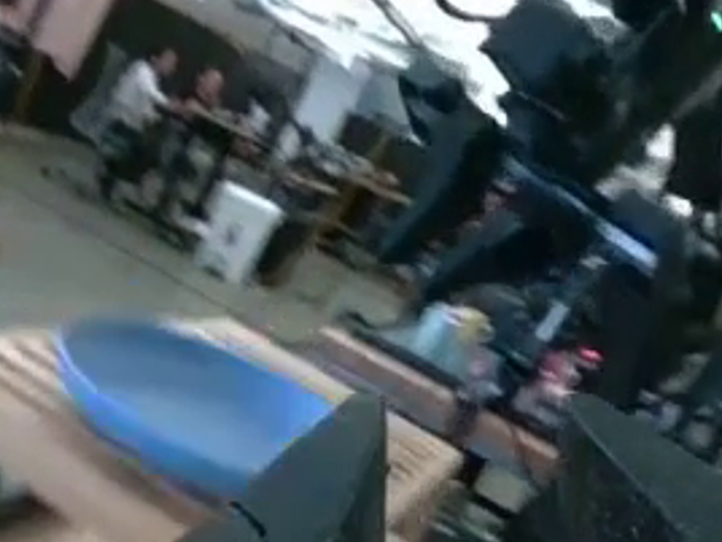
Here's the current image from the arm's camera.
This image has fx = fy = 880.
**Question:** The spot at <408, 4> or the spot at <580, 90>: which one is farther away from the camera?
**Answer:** the spot at <408, 4>

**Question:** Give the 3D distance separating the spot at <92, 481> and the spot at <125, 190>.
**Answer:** 521.2 cm

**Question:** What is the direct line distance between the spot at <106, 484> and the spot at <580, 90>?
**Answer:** 29.1 cm

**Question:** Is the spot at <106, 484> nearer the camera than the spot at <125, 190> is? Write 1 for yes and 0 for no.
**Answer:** 1

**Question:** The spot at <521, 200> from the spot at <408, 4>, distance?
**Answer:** 485.8 cm

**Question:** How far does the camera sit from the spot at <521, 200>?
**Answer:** 40.7 cm

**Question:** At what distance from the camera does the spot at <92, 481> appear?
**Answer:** 43.1 cm

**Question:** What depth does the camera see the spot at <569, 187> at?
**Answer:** 40.6 cm

